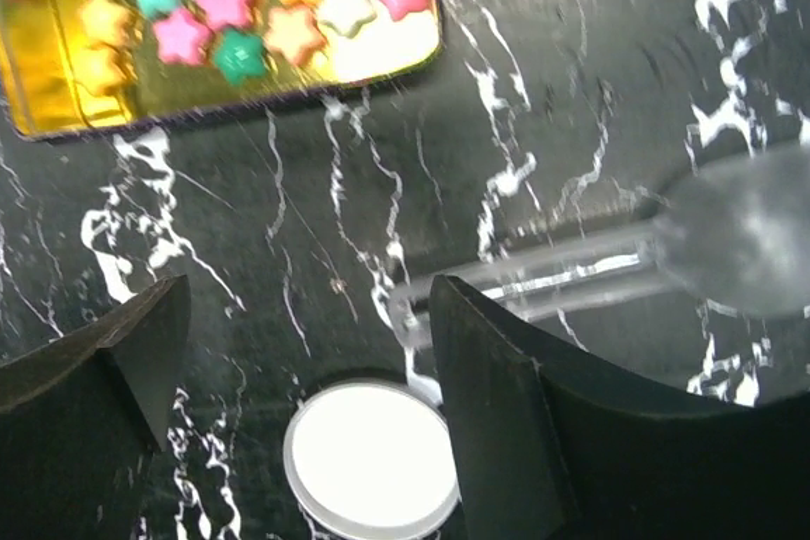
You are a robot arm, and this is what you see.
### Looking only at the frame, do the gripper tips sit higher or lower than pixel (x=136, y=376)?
higher

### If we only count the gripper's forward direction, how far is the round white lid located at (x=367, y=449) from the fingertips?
1.9 cm

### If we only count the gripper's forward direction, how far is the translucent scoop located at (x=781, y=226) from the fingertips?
6.7 cm

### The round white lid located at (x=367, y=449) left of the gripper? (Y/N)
N

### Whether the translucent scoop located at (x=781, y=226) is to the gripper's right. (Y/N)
Y

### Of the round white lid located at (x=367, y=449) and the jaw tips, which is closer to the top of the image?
the jaw tips

